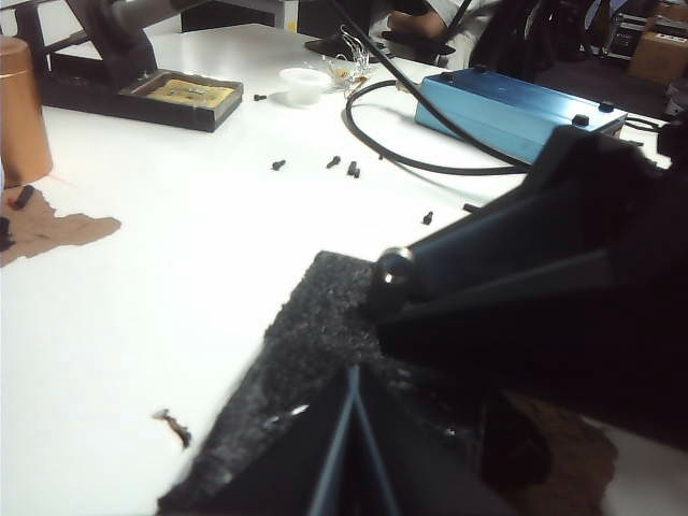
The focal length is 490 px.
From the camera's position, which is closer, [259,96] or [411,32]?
[259,96]

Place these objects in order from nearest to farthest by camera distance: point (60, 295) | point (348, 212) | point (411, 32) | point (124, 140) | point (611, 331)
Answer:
1. point (611, 331)
2. point (60, 295)
3. point (348, 212)
4. point (124, 140)
5. point (411, 32)

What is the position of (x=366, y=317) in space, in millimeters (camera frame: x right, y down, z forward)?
(4, 19, 155)

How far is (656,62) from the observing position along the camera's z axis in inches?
132.87

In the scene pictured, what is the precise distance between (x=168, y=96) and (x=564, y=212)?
1.020 feet

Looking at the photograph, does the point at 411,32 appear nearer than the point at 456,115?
No

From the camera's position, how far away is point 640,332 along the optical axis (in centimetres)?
8.9

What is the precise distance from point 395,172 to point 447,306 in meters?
0.231

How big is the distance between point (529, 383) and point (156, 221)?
0.672 ft

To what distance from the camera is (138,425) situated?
6.16 inches

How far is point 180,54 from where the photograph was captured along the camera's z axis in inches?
19.71

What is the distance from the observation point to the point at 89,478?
141 millimetres

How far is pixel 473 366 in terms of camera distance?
110 mm

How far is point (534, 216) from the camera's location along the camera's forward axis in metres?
0.136

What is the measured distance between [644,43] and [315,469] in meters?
4.165

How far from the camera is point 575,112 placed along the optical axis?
36.3 cm

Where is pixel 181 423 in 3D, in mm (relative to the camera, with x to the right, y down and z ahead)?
(-56, 53, 159)

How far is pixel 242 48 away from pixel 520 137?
1.131 feet

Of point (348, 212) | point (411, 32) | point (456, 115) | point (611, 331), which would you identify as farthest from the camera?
point (411, 32)

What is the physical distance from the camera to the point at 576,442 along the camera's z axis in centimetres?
16.9

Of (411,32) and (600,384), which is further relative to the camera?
(411,32)

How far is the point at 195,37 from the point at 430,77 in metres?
0.316

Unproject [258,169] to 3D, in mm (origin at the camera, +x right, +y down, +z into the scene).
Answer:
(-60, -58, 310)
